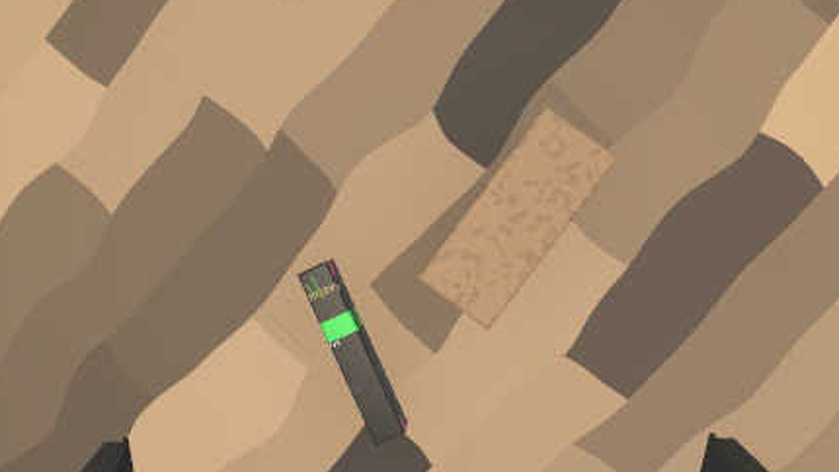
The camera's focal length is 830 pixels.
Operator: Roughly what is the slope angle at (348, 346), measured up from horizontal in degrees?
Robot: 0
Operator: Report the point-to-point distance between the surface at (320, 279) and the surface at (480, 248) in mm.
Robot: 87
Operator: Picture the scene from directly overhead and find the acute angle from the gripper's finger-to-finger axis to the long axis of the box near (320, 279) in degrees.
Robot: 65
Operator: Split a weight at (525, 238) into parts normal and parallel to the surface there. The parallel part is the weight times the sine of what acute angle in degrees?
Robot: 0
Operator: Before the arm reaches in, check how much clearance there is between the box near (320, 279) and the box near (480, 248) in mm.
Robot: 32
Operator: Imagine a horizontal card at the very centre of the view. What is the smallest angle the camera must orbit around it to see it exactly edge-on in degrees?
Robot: 87
